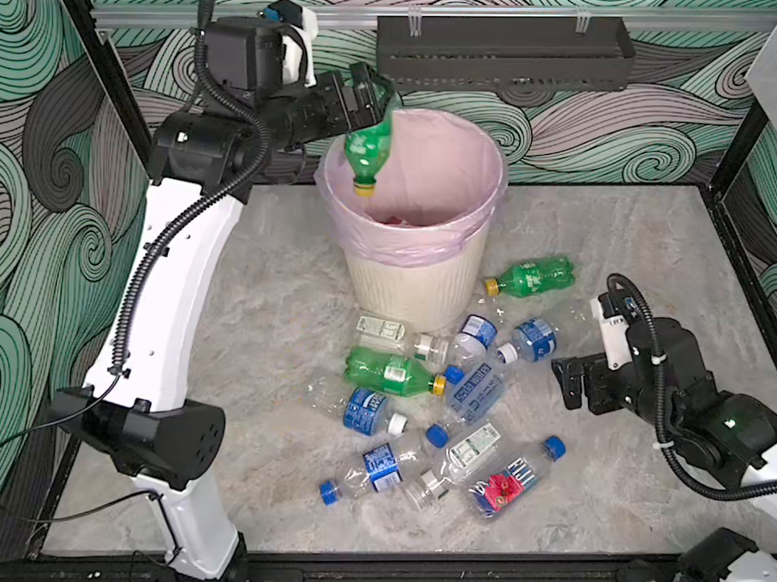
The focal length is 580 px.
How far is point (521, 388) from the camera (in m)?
0.95
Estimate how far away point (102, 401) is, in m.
0.44
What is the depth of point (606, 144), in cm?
120.9
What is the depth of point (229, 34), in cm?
48.4
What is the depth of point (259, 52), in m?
0.51
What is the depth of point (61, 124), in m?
0.93
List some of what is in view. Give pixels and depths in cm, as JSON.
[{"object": "green bottle near bin", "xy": [554, 274], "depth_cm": 102.7}, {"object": "soda water blue bottle", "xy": [478, 391], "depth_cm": 88.1}, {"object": "white ribbed waste bin", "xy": [431, 295], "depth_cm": 91.2}]
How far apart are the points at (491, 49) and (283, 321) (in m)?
0.59
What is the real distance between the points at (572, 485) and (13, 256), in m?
0.86
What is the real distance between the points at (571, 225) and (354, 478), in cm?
65.1
